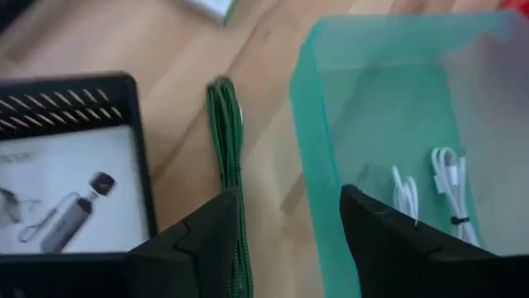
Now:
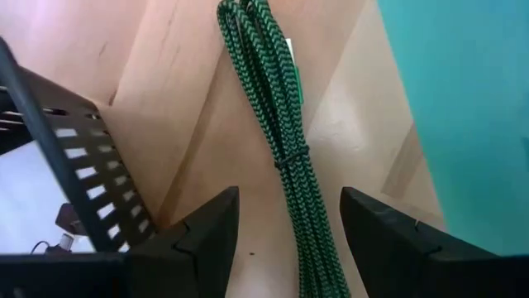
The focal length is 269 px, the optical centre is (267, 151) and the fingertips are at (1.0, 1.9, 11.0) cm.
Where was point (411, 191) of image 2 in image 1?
[297, 211]
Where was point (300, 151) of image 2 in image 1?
[236, 170]
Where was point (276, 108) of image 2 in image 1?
[227, 142]
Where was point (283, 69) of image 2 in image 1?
[235, 123]
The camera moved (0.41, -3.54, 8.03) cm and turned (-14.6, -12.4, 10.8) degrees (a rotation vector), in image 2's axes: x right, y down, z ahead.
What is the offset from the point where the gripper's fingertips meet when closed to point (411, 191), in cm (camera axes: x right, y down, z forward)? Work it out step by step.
Same point in image 1: (297, 211)
Lens distortion: small
Without the rotation = (297, 211) rotated by (14.6, 12.4, -10.8) degrees = (362, 130)
Disparity in y = 130 − 191 = -61 px
Pixels from centre = 130 − 151 = -21 px
Depth = (focal length × move down − pixels from centre × move ahead) ÷ disparity = (269 × (-3.54) − (-21) × 8.03) ÷ (-61) = (-952.26 − (-168.63)) ÷ (-61) = -783.63 ÷ (-61) = 12.8 cm
Right of the camera = (x − centre x) × depth ÷ focal length = (411 − 267) × 12.8 ÷ 269 = 6.9 cm
Down from the camera = (y − centre y) × depth ÷ focal length = (191 − 151) × 12.8 ÷ 269 = 1.9 cm
From the fingertips = (right, down, depth) − fingertips = (6.9, 1.9, 12.8) − (1.0, 1.9, 11.0) = (5.9, 0.0, 1.8) cm
Between the fingers? no
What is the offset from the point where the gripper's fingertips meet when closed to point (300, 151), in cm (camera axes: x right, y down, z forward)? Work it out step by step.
Same point in image 1: (236, 170)
Lens distortion: small
Without the rotation = (236, 170) rotated by (14.6, 12.4, -10.8) degrees = (292, 101)
Disparity in y = 101 − 151 = -50 px
Pixels from centre = 101 − 151 = -50 px
Depth = (focal length × move down − pixels from centre × move ahead) ÷ disparity = (269 × (-3.54) − (-50) × 8.03) ÷ (-50) = (-952.26 − (-401.5)) ÷ (-50) = -550.76 ÷ (-50) = 11.0 cm
Right of the camera = (x − centre x) × depth ÷ focal length = (300 − 267) × 11.0 ÷ 269 = 1.3 cm
Down from the camera = (y − centre y) × depth ÷ focal length = (151 − 151) × 11.0 ÷ 269 = 0.0 cm
From the fingertips = (right, down, depth) − fingertips = (1.3, 0.0, 11.0) − (1.0, 1.9, 11.0) = (0.3, -1.9, 0.0) cm
Between the fingers? maybe
